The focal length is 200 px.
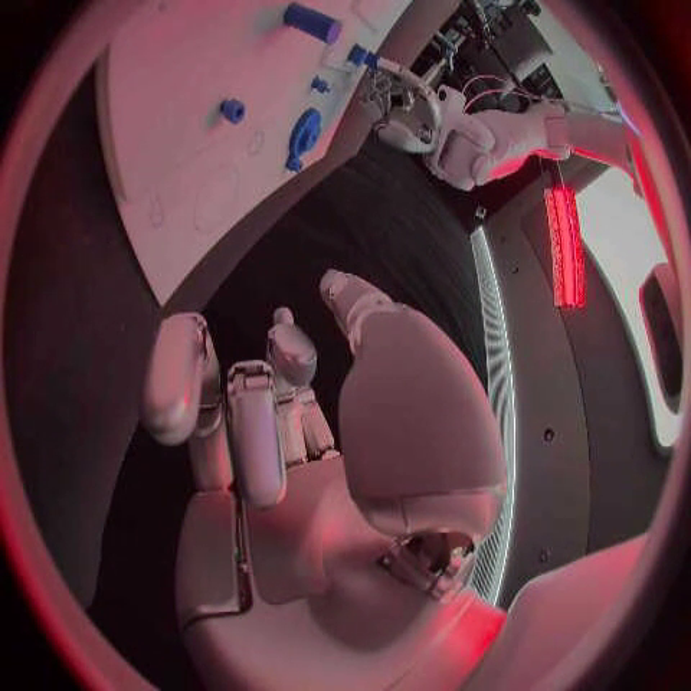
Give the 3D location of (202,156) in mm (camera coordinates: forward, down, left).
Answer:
(103, -120, 111)

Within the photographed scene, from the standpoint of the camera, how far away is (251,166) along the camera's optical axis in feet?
0.567

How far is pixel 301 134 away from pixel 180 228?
18.0 cm

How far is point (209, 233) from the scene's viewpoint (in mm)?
180

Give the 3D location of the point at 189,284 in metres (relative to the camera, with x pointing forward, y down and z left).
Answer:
(0.203, -0.062, 0.197)

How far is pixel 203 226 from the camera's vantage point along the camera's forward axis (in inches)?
6.40

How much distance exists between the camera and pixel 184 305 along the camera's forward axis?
21.5cm

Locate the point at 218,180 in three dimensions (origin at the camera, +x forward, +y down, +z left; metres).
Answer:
(0.141, -0.126, 0.119)

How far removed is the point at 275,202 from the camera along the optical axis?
323 millimetres

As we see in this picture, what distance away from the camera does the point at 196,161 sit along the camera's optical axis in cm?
10.2

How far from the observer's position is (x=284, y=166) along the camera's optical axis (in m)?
0.241

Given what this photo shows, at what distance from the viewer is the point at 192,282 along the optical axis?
0.208 m

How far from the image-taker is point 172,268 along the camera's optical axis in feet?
0.479
